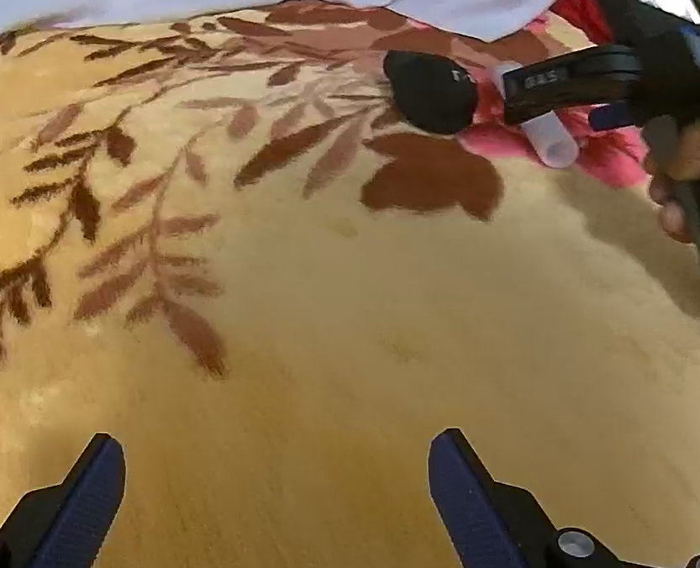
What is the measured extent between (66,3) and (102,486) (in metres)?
0.547

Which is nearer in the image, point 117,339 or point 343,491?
point 343,491

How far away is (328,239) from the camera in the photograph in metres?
0.269

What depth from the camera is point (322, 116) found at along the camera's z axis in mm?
348

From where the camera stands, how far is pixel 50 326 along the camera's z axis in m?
0.200

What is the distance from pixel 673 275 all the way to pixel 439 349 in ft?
0.558

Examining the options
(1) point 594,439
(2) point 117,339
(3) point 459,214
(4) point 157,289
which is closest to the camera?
(1) point 594,439

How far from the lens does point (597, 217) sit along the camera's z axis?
0.312 meters

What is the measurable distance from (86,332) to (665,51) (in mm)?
282

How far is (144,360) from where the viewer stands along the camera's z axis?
183 mm

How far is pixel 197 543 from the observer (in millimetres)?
130

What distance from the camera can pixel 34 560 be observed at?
2.45 inches

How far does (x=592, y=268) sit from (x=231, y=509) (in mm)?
223

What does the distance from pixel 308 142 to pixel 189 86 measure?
0.123 meters

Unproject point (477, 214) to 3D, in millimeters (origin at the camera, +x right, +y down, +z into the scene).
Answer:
(77, -42, 303)

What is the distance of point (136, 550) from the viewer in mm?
126

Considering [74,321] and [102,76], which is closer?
[74,321]

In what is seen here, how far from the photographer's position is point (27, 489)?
0.135 metres

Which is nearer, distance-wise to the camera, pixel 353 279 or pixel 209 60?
pixel 353 279

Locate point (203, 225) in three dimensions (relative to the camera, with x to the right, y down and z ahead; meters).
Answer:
(-0.077, -0.032, 0.265)

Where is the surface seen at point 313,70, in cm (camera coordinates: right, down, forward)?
(-2.6, -18.0, 41.0)

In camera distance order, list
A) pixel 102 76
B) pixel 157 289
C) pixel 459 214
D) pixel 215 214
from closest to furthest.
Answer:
pixel 157 289
pixel 215 214
pixel 459 214
pixel 102 76

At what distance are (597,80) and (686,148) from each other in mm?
55
